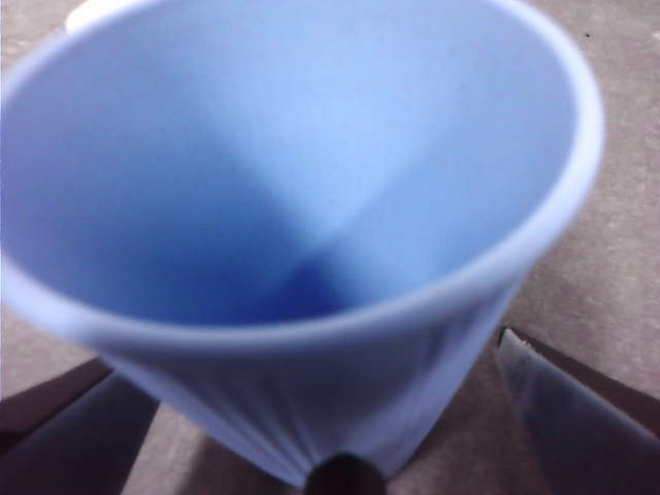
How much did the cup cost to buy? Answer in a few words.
Can't tell from the photo.

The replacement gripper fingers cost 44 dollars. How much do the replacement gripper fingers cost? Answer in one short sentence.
They cost 44 dollars.

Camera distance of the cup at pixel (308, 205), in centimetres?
12.1

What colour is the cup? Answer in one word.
Blue

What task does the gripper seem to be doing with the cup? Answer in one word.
Grasping

